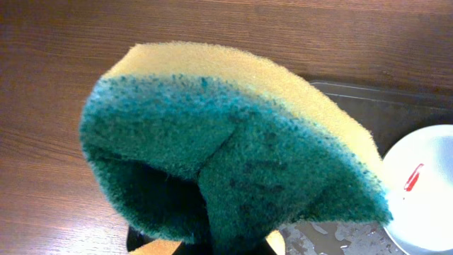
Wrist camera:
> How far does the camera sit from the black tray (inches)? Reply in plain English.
That's 13.0 inches.
